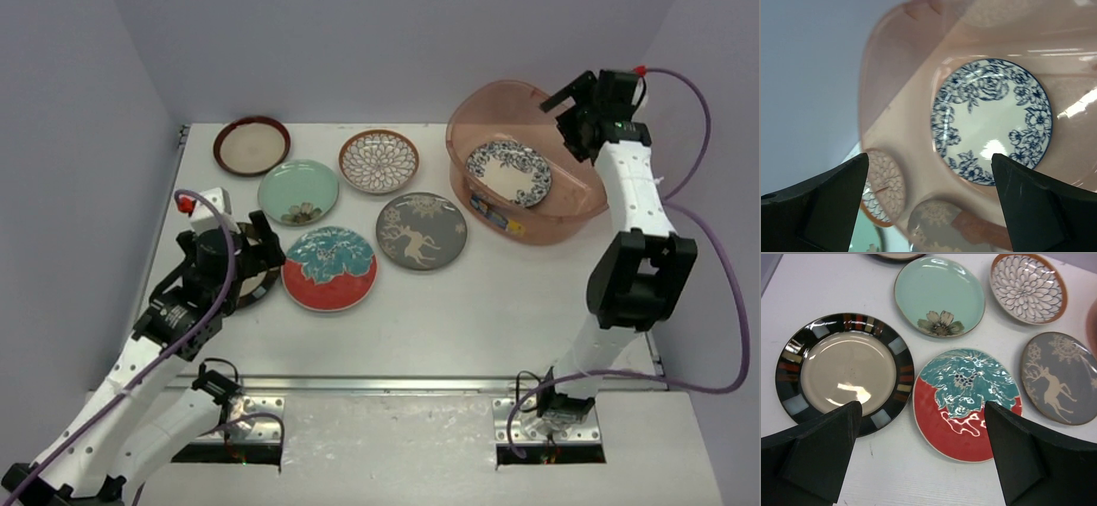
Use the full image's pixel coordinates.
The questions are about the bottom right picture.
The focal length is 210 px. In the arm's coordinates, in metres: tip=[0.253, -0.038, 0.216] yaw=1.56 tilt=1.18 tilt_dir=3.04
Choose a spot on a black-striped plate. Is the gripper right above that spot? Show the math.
Black-striped plate: at (847, 372)
Where the gripper would land: (901, 427)
Gap right in the picture ~ -0.099 m
Gap up in the picture ~ 0.095 m
Picture right, in the arm's axes = (cos(yaw), sin(yaw)) = (cos(1.56), sin(1.56)) = (0.011, 1.000)
Picture up, in the arm's axes = (-sin(yaw), cos(yaw)) = (-1.000, 0.011)
Move = gap right * picture right + gap up * picture up = -0.099 * (0.011, 1.000) + 0.095 * (-1.000, 0.011) = (-0.096, -0.098) m
New position = tip + move = (0.253, -0.038) + (-0.096, -0.098) = (0.157, -0.136) m
Length of the move = sqrt((-0.096)**2 + (-0.098)**2) = 0.137 m
Lined up (within 0.02 m)? 0.137 >= 0.02, so no
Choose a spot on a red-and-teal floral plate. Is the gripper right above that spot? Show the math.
Red-and-teal floral plate: at (967, 403)
Where the gripper would land: (901, 427)
Gap right in the picture ~ 0.120 m
Gap up in the picture ~ 0.044 m
Picture right, in the arm's axes = (cos(yaw), sin(yaw)) = (cos(1.56), sin(1.56)) = (0.011, 1.000)
Picture up, in the arm's axes = (-sin(yaw), cos(yaw)) = (-1.000, 0.011)
Move = gap right * picture right + gap up * picture up = 0.120 * (0.011, 1.000) + 0.044 * (-1.000, 0.011) = (-0.043, 0.120) m
New position = tip + move = (0.253, -0.038) + (-0.043, 0.120) = (0.210, 0.082) m
Length of the move = sqrt((-0.043)**2 + 0.120**2) = 0.127 m
Lined up (within 0.02 m)? 0.127 >= 0.02, so no
